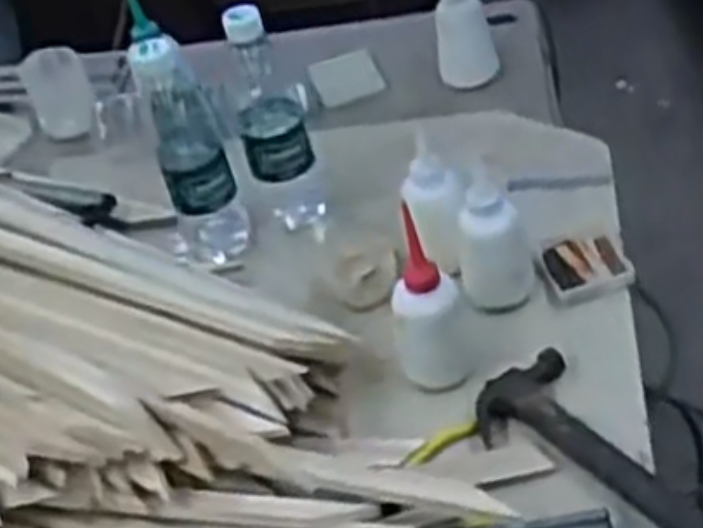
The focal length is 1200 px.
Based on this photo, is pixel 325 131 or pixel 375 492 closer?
pixel 375 492

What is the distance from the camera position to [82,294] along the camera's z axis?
1041 mm

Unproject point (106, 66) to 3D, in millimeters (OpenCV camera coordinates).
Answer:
(-279, -227, 1417)

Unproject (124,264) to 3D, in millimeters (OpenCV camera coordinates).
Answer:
(-196, 1, 1074)

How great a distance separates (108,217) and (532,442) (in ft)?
1.59

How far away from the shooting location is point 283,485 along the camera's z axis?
86.9 cm

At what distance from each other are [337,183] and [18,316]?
31.6cm

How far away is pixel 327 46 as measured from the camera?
1387 millimetres

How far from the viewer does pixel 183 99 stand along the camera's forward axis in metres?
1.11

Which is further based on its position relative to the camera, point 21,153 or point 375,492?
point 21,153

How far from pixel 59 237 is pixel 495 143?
0.41 m

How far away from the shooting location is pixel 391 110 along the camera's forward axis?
4.099 ft

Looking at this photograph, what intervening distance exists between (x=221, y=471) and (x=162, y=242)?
0.33 metres

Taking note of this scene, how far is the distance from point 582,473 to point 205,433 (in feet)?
0.91

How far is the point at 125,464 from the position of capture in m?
0.86

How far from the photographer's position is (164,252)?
112.4cm

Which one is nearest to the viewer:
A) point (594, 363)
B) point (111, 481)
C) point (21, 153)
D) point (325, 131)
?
point (111, 481)

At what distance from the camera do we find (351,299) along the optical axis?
104.2 cm

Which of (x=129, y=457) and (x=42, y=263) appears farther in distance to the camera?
(x=42, y=263)

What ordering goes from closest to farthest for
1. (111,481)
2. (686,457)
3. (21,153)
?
(111,481), (21,153), (686,457)

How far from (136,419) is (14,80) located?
712 millimetres

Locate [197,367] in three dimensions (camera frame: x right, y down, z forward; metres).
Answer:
(-0.118, 0.080, 0.947)

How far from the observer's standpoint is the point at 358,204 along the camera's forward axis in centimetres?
112.1
